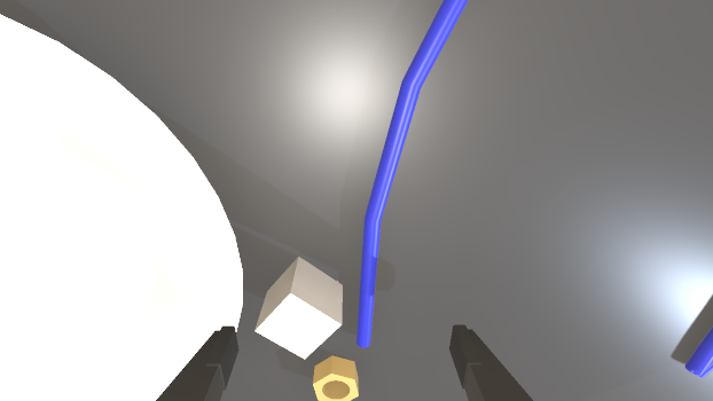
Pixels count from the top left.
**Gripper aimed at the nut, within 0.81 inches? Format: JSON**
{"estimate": false}

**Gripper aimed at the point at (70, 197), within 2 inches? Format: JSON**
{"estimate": false}

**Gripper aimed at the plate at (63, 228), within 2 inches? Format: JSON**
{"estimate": false}

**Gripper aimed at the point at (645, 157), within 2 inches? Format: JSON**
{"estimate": false}

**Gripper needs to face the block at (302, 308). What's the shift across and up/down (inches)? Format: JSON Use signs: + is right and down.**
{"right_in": -0.6, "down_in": -0.8}

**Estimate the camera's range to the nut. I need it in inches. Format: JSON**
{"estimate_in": 6.8}

